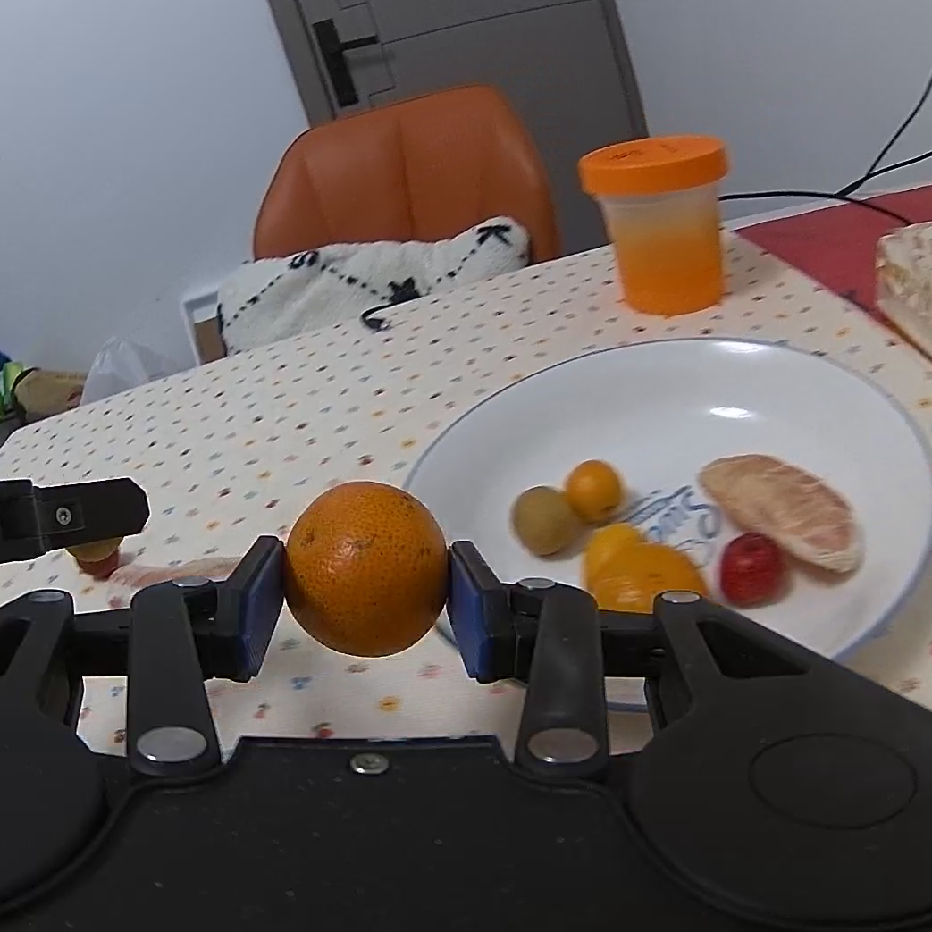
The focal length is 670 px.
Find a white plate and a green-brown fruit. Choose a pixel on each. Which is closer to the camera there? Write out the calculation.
White plate: at (662, 391), depth ≈ 29.2 cm
Green-brown fruit: at (543, 520), depth ≈ 24.1 cm
Comparison: 24.1 < 29.2
Answer: green-brown fruit
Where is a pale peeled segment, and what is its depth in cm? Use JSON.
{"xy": [783, 522], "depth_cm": 18.9}
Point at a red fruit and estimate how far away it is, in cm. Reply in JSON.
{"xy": [751, 568], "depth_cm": 18.6}
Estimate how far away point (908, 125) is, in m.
0.660
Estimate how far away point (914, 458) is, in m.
0.176
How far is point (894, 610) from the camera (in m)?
0.132
